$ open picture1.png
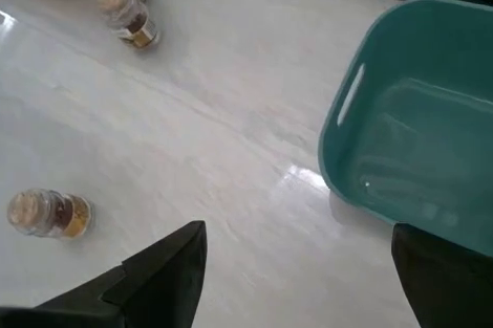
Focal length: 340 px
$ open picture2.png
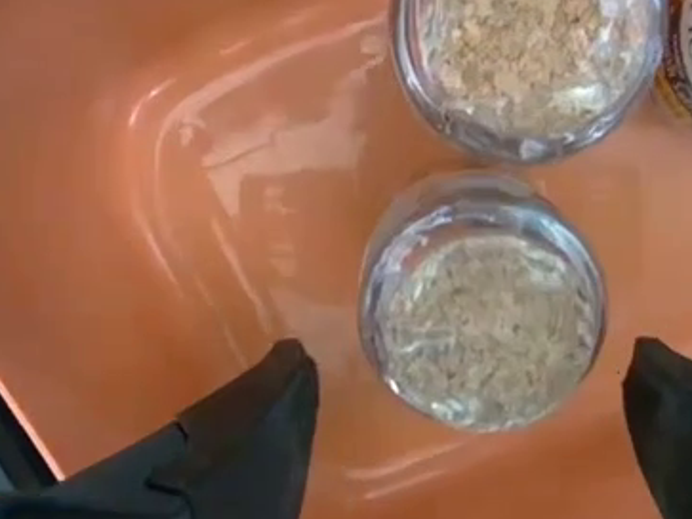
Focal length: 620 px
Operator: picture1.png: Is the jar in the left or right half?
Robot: left
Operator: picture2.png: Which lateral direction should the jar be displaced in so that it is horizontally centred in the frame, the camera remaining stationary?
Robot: left
